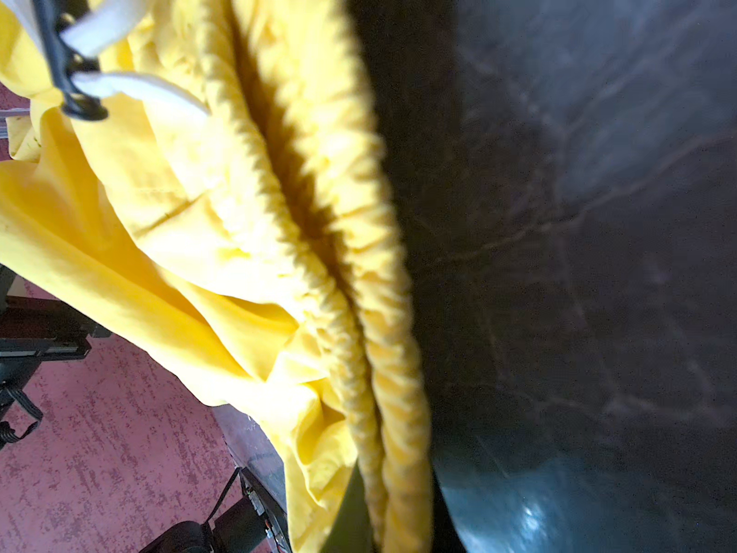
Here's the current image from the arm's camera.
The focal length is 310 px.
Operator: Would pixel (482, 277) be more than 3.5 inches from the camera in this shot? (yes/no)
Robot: no
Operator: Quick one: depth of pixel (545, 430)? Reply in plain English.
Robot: Maybe 2.5 inches.
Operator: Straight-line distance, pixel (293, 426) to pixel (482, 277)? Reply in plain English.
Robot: Just about 4.0 inches.
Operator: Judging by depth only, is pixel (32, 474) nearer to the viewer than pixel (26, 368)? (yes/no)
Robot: no
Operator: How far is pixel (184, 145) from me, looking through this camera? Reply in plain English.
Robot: 4.0 inches, roughly.
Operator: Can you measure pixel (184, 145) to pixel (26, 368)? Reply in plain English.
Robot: That's roughly 15.2 inches.
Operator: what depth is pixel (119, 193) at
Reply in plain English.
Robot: Close to 5.4 inches.
